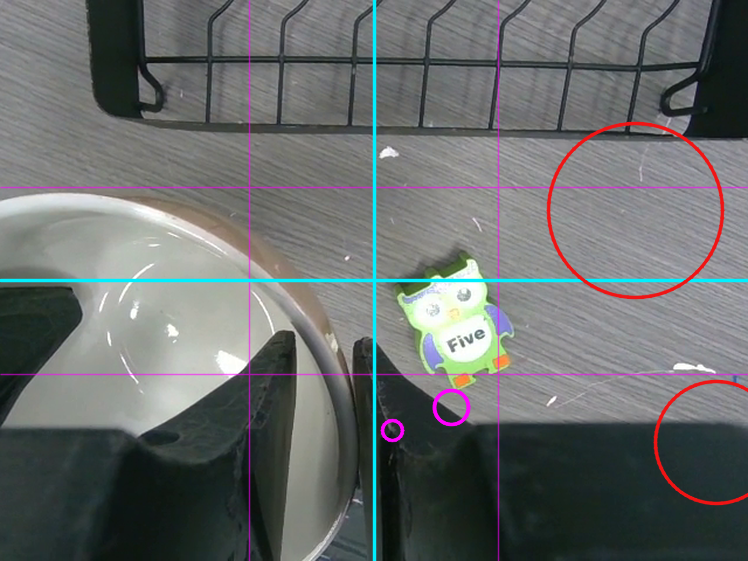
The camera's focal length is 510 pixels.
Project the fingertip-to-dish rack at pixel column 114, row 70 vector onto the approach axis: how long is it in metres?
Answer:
0.127 m
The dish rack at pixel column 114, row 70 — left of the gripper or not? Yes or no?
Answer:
yes
